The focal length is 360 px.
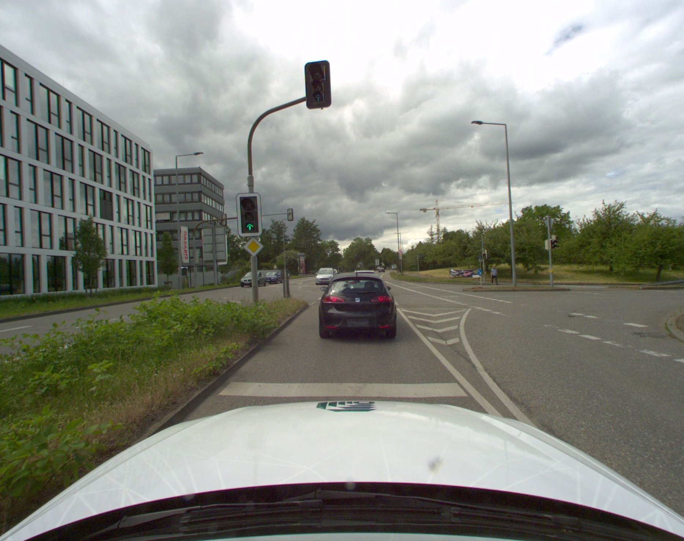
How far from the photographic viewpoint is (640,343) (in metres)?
6.84

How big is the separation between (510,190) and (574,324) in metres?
15.2

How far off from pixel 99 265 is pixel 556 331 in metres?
29.1

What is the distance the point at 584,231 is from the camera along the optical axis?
1609 inches

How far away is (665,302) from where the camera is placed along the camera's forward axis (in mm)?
12978

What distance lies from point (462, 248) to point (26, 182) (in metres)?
44.2

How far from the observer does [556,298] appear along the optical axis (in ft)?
52.9

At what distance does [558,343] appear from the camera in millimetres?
7064

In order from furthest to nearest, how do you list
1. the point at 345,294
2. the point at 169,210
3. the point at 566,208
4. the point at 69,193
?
the point at 169,210 → the point at 566,208 → the point at 69,193 → the point at 345,294

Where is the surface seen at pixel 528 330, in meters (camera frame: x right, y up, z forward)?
(4.43, -1.40, 8.46)

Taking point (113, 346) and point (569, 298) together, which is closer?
point (113, 346)

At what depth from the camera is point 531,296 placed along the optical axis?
56.9 feet

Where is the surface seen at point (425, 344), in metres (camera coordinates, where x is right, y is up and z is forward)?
(1.70, -1.48, 7.26)

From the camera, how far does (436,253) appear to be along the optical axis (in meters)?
68.8

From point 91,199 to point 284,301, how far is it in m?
32.1

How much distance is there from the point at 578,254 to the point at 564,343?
4292 centimetres

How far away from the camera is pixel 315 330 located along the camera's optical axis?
29.1 feet

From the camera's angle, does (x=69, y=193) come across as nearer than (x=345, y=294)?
No

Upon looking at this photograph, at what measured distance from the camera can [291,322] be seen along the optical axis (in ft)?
33.8

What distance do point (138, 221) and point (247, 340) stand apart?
43597 mm

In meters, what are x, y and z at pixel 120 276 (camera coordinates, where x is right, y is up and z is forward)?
(-24.33, -0.68, 38.95)

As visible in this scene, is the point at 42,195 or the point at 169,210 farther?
the point at 169,210

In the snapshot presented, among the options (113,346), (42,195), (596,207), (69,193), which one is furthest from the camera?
(596,207)
